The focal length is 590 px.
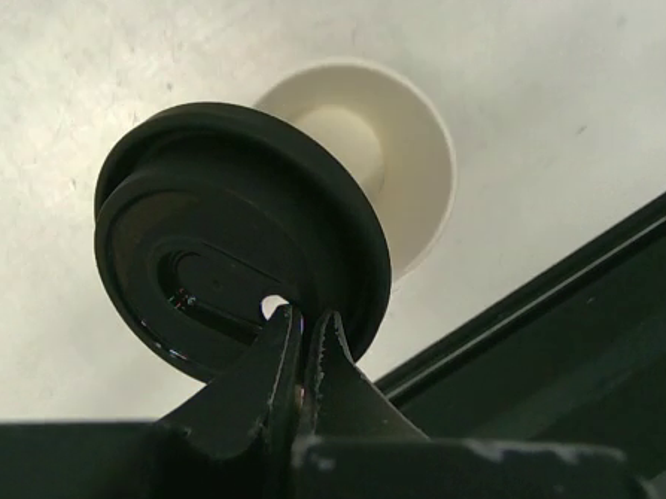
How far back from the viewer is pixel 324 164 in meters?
0.143

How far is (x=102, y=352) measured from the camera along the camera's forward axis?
32.0 centimetres

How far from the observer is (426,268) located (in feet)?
1.065

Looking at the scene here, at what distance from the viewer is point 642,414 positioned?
35.2cm

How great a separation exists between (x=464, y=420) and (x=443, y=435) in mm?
15

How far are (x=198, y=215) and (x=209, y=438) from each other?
85 millimetres

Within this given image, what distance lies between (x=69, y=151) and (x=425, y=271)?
0.198 m

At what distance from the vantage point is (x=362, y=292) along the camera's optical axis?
15.7 cm

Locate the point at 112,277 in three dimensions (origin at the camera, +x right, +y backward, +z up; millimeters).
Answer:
(-64, -170, -8)

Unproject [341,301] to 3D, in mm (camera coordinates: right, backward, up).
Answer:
(2, -154, -14)

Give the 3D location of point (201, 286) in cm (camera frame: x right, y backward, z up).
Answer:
(-3.7, -16.5, -1.1)

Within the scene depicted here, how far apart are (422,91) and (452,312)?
12.2 centimetres

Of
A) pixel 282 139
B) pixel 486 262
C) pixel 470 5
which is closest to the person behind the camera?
pixel 282 139

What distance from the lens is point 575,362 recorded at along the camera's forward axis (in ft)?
1.125

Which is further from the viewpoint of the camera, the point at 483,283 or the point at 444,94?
the point at 483,283

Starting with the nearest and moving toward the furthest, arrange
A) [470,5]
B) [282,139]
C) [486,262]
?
[282,139] → [470,5] → [486,262]

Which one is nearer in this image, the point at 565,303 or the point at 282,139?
the point at 282,139

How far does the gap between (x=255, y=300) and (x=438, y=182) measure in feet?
0.592

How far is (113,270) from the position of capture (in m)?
0.169

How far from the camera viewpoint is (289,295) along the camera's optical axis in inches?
5.91

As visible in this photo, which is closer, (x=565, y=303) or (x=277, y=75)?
(x=277, y=75)

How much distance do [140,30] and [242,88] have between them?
5.6 centimetres

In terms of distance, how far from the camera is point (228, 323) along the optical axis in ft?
0.553
